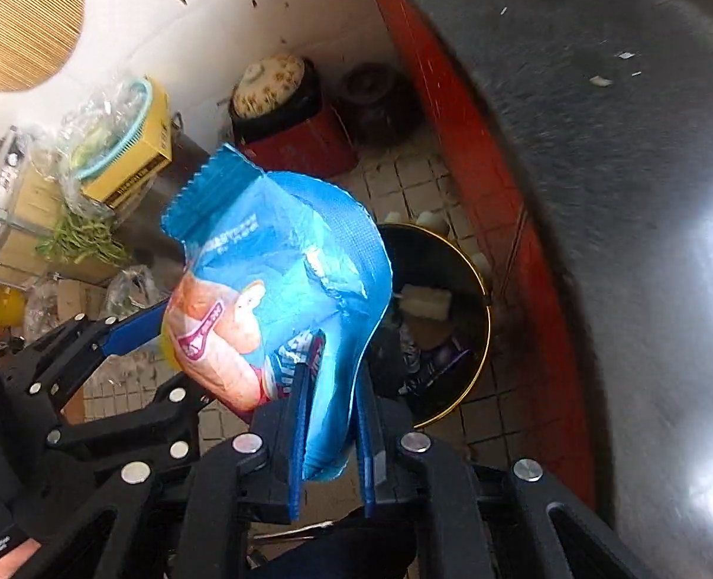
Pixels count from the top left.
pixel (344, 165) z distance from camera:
100 centimetres
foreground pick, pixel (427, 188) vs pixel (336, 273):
Pixel (336, 273)
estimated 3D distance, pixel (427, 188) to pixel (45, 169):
115 centimetres
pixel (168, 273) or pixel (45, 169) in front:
Pixel (45, 169)
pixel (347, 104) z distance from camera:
87 centimetres
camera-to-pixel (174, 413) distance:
13 centimetres
